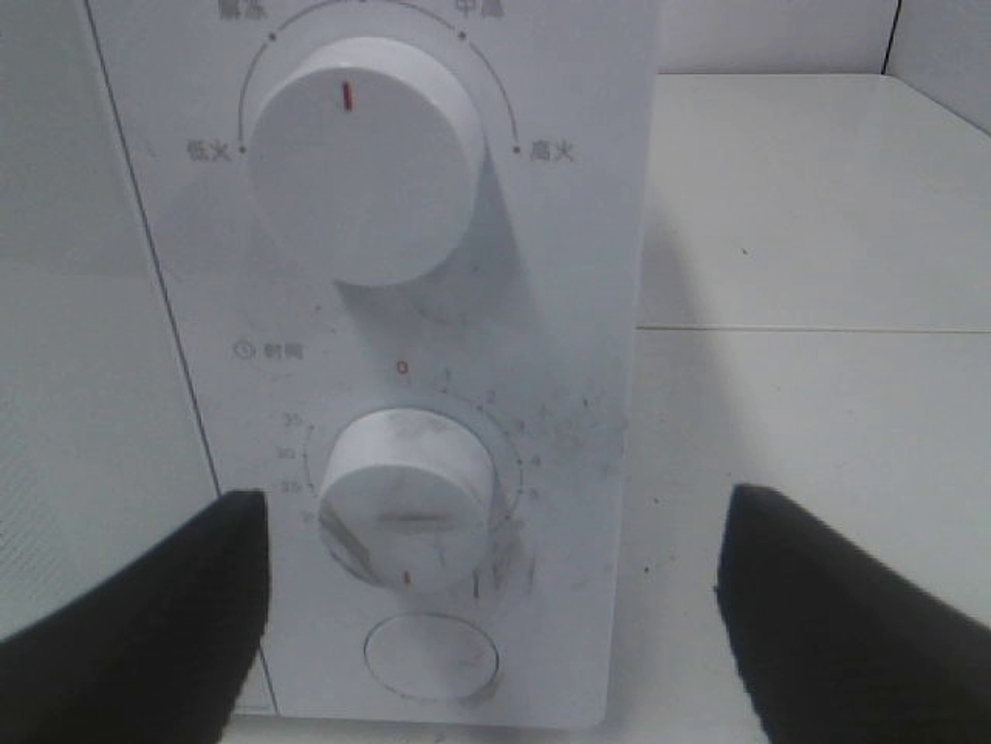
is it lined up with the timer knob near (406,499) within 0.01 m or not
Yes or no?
no

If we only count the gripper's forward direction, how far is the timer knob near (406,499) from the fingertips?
0.032 m

